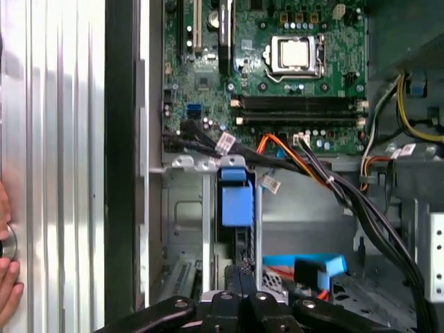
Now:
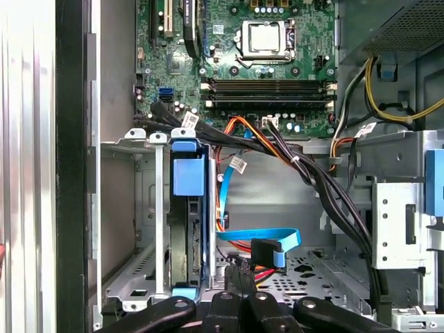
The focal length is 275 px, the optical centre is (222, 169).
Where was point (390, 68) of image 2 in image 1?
[419, 84]
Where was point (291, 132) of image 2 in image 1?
[321, 149]
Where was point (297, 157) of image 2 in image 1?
[332, 178]
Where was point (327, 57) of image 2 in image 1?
[358, 74]
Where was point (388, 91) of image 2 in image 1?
[416, 107]
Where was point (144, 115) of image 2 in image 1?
[172, 131]
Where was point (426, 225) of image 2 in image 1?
out of view
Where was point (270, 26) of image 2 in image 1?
[300, 42]
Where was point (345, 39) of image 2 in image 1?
[374, 54]
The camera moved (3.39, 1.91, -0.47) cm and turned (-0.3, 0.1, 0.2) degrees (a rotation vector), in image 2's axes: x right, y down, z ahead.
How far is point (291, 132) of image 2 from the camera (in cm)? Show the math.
Match in image 1: (321, 149)
Lens distortion: small
Corrected for the turn = (321, 149) rotated by (0.3, -0.1, -0.2) degrees = (320, 147)
Parallax in x = 320 - 291 = 29 px
Pixels from centre = 320 - 222 = 98 px
Depth = (focal length * move right - pixels from centre * move ahead) / parallax = (275 * 3.39 - 98 * (-0.47)) / 29 = (932.25 - (-46.06)) / 29 = 978.31 / 29 = 33.7 cm
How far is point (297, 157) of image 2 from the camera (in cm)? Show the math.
Match in image 1: (332, 178)
Lens distortion: small
Corrected for the turn = (332, 178) rotated by (0.3, -0.1, -0.2) degrees = (331, 176)
Parallax in x = 331 - 297 = 34 px
Pixels from centre = 331 - 222 = 109 px
Depth = (focal length * move right - pixels from centre * move ahead) / parallax = (275 * 3.39 - 109 * (-0.47)) / 34 = (932.25 - (-51.23)) / 34 = 983.48 / 34 = 28.9 cm
